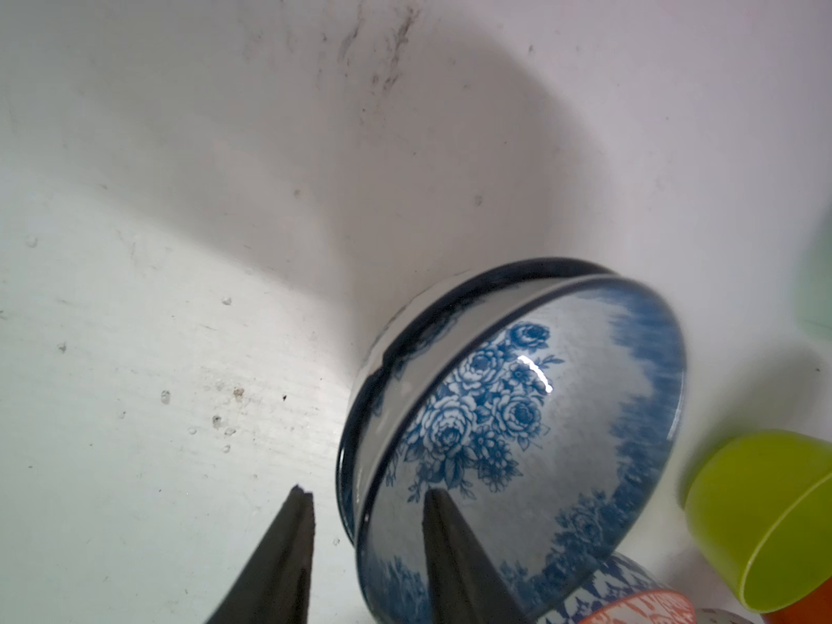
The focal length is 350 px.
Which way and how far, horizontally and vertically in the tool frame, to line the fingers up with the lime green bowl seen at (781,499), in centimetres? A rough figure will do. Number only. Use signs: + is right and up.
[23, -9]
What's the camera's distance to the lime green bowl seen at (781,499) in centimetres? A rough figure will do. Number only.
19
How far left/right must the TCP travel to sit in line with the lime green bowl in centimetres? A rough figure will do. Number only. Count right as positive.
23
